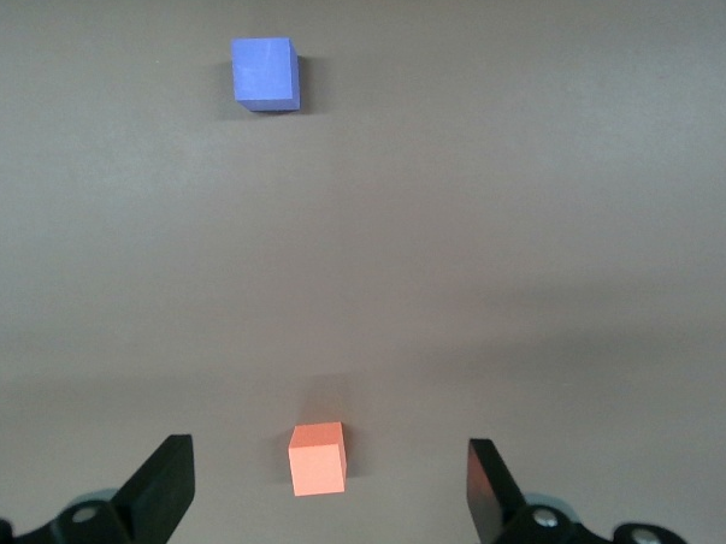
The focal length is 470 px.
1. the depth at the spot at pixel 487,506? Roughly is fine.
around 5 inches
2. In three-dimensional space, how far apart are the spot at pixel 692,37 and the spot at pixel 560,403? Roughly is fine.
around 18 inches
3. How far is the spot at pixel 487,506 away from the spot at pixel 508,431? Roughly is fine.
around 21 inches
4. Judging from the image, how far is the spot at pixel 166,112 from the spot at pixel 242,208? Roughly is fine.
around 5 inches
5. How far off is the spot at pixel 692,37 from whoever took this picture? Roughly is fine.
around 21 inches
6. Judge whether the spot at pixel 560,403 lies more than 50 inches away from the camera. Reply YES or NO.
NO
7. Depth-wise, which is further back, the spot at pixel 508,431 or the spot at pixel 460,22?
the spot at pixel 508,431
